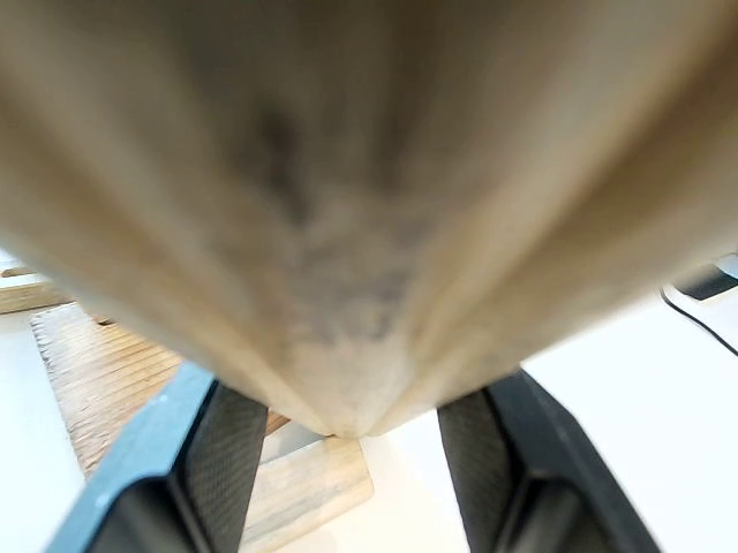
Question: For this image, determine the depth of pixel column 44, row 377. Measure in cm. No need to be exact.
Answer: about 19 cm

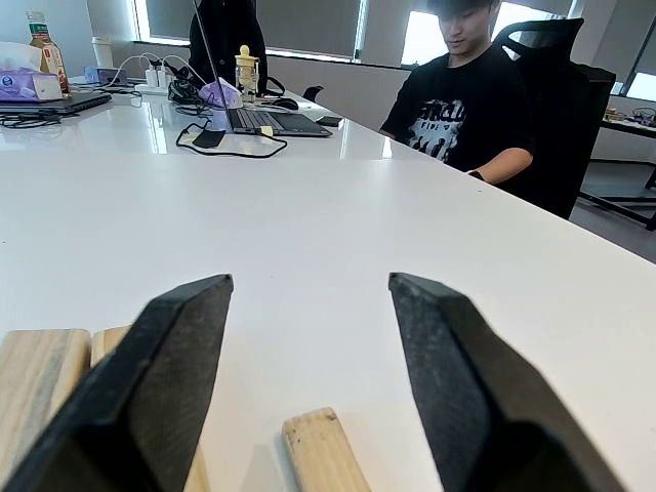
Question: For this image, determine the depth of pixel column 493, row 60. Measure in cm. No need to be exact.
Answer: about 86 cm

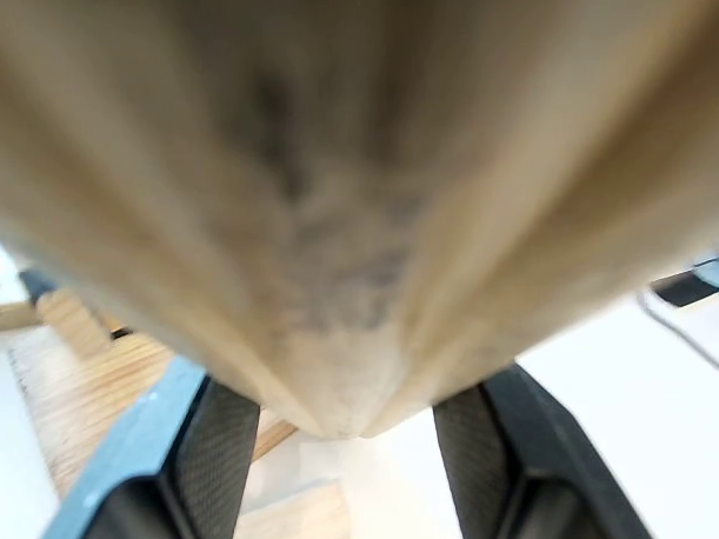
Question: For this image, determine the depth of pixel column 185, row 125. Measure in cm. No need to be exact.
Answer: about 4 cm

